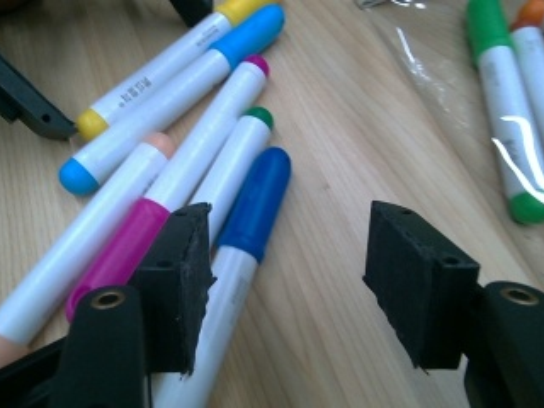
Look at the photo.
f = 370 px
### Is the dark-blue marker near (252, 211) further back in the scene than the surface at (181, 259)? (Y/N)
Y

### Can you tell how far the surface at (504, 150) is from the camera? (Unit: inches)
6.2 inches

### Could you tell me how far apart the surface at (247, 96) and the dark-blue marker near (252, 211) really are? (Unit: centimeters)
5.8 centimeters

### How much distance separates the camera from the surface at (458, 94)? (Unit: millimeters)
185 millimeters

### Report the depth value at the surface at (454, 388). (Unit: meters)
0.123 meters

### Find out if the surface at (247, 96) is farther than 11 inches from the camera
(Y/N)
N

